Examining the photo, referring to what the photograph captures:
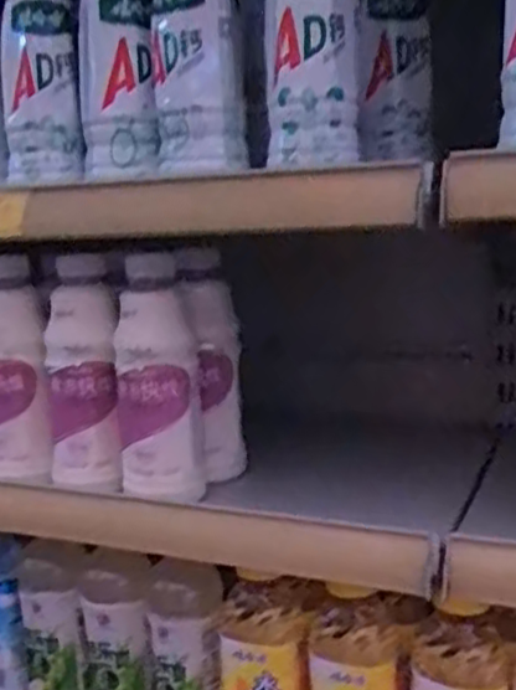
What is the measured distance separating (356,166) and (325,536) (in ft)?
0.82

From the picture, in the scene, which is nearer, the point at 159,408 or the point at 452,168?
the point at 452,168

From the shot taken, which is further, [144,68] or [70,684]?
[70,684]

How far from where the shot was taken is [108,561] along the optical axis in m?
0.72

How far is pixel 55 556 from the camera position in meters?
0.74

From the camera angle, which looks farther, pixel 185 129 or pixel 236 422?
pixel 236 422

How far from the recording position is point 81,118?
63.5cm

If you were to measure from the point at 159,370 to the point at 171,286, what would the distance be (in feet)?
0.23

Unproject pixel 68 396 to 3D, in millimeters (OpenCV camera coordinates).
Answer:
(-150, 41, 656)

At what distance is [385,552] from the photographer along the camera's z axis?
55.0 centimetres

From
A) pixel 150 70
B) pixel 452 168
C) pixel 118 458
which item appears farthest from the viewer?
pixel 118 458

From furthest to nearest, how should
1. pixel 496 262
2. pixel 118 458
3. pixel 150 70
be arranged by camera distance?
1. pixel 496 262
2. pixel 118 458
3. pixel 150 70

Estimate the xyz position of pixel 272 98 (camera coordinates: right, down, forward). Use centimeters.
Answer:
(0.9, -16.5, 56.0)

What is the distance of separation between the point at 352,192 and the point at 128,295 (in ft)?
0.61

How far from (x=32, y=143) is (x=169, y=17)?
141mm

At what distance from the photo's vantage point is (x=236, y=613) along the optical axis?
2.116ft

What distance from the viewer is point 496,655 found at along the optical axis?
568 millimetres

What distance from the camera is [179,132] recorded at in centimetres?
58.0

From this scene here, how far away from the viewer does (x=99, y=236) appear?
0.63 m

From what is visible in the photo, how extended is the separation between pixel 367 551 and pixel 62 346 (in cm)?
28.0

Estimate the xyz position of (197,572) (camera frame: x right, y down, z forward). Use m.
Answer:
(-0.048, 0.182, 0.663)

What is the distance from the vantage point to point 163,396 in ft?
2.07

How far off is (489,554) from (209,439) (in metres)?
0.25
